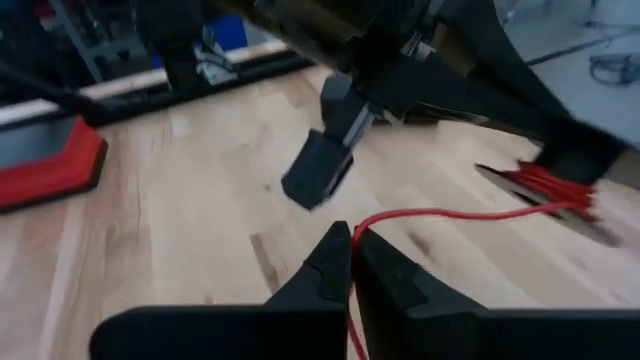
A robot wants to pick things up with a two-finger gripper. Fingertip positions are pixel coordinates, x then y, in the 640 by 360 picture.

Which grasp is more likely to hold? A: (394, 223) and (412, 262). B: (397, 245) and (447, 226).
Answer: A

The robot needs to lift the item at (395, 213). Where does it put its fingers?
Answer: [[396, 202], [423, 285]]

